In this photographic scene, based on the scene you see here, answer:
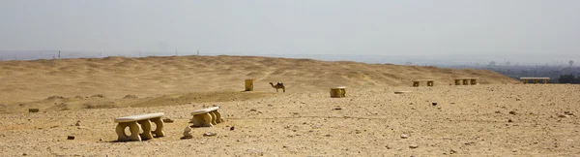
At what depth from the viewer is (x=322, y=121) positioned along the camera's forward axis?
41.1 ft

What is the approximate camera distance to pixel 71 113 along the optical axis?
50.4 ft

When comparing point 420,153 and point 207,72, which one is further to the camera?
point 207,72

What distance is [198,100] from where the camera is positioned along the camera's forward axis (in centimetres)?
2039

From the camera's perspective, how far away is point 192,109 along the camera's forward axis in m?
15.7

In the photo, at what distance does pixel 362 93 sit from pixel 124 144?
39.4 ft

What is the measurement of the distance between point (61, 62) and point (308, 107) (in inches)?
1218

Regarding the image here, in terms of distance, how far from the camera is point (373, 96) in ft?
61.4

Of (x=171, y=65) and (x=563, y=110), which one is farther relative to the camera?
(x=171, y=65)

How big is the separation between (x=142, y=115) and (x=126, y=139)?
1.64ft

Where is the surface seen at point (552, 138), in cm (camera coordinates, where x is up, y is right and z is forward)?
(-95, 419, 957)

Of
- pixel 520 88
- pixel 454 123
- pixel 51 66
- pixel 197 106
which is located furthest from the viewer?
pixel 51 66

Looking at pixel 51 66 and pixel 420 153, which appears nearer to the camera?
pixel 420 153

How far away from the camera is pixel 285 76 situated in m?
37.9

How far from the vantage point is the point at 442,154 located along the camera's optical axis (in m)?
8.32

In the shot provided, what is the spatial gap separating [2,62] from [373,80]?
24814 mm

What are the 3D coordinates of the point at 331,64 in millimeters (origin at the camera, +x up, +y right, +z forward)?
(1062, 3112, 45375)

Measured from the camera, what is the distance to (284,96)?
20000mm

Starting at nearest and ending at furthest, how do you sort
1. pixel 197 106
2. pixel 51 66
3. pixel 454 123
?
pixel 454 123
pixel 197 106
pixel 51 66

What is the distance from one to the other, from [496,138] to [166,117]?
24.3 ft

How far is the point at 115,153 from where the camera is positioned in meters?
8.71

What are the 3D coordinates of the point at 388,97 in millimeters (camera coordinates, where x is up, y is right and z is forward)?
(-569, 2961, 18078)

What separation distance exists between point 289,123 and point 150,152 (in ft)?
13.5
